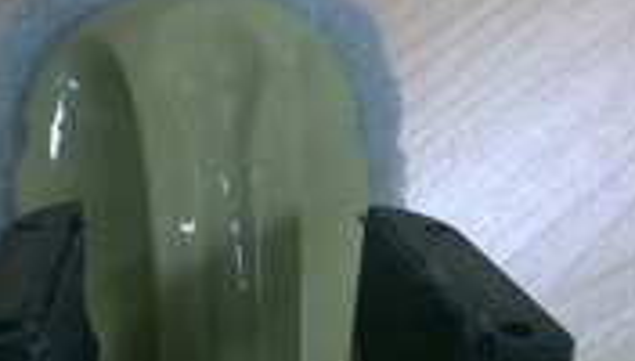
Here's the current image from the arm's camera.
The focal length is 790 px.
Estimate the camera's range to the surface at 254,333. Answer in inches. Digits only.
4.8
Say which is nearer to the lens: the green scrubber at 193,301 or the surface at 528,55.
green scrubber at 193,301
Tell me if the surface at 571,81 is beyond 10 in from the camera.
no
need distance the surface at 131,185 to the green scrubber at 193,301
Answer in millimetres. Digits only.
20
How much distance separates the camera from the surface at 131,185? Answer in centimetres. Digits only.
11.3
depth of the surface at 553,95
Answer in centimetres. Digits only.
18.5
